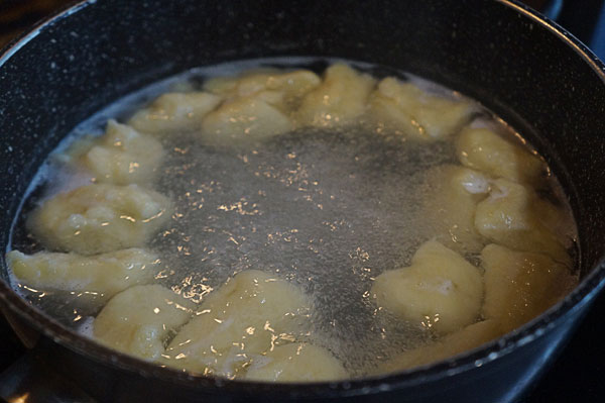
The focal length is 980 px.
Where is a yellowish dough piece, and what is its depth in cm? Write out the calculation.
Position in the image: (85, 271)
Endpoints: (12, 271), (155, 271)
Size in the image = 155 - 12 = 143 px
Real size ~ 6.0 cm
Depth = focal length * real size / size in the image = 980 * 6.0 / 143 = 41.1 cm
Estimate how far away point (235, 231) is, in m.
0.43
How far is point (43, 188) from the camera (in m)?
0.47
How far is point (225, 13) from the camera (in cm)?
51.7
